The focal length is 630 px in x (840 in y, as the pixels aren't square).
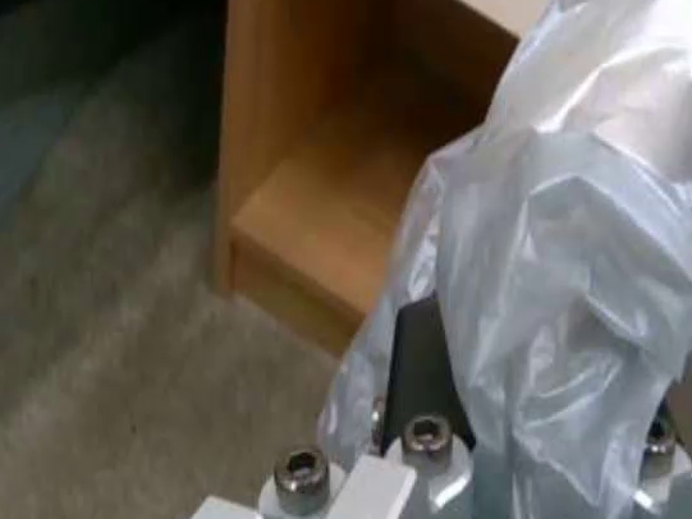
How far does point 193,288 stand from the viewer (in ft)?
1.81

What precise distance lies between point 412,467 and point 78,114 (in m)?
0.61

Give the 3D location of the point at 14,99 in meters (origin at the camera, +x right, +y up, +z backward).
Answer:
(-0.251, 0.093, -0.526)

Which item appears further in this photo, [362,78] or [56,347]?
[362,78]

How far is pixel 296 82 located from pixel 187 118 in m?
0.18

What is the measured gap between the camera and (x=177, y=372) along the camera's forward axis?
0.51 m

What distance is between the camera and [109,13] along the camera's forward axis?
24.98 inches

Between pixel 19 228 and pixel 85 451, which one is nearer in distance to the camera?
pixel 85 451

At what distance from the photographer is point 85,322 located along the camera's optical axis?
518mm

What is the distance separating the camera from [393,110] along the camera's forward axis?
639 millimetres

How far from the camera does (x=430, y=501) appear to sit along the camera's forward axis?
0.300ft

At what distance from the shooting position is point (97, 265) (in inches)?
21.62

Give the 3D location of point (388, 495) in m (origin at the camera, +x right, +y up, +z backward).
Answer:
(0.006, -0.024, -0.084)

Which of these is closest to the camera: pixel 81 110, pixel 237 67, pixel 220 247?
pixel 237 67

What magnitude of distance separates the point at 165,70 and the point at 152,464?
343 mm

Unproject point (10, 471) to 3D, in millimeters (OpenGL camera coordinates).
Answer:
(-219, -106, -449)

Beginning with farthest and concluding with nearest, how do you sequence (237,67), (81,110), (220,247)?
(81,110) → (220,247) → (237,67)

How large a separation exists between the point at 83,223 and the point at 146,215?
0.05 m

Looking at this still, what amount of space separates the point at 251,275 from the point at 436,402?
0.44m

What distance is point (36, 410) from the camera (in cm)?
47.4

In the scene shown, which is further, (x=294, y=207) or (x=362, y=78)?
(x=362, y=78)

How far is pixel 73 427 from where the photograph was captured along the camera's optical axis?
1.551 feet
